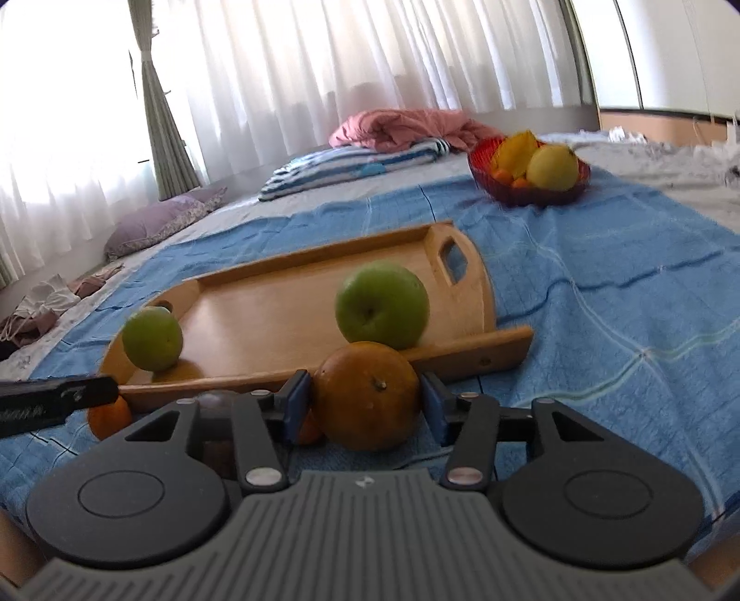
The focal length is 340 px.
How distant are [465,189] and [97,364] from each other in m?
0.662

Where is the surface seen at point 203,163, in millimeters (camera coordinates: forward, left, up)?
(1700, 911, 738)

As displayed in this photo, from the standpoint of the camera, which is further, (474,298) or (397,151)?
(397,151)

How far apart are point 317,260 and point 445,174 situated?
61.0cm

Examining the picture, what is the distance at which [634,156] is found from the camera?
2.129 ft

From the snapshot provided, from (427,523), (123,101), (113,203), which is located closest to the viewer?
(427,523)

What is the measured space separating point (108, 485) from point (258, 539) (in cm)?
3.2

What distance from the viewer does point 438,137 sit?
121.4 cm

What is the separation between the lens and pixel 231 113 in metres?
1.596

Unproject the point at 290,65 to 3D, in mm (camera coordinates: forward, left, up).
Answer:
(1463, 385, 1171)

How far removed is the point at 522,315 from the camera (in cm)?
23.9

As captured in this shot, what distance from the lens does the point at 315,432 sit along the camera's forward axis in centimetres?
17.2

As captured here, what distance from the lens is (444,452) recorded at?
15.0cm

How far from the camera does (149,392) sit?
21.7cm

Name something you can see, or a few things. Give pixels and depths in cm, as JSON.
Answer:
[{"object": "orange", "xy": [367, 395], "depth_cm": 11.9}]

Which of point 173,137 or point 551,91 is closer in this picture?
point 551,91

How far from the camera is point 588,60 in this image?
1143mm

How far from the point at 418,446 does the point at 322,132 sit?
173.4cm
